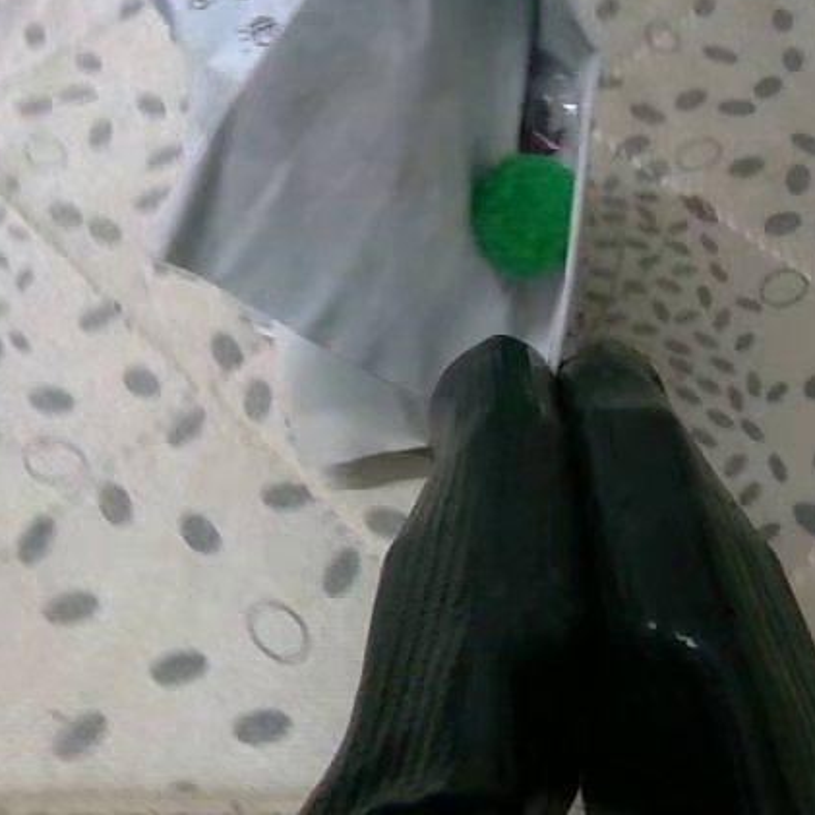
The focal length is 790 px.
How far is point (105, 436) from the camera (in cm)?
14.9
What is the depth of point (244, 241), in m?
0.10
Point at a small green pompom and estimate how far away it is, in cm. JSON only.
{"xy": [521, 200], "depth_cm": 12.4}
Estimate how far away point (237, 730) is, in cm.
12.6
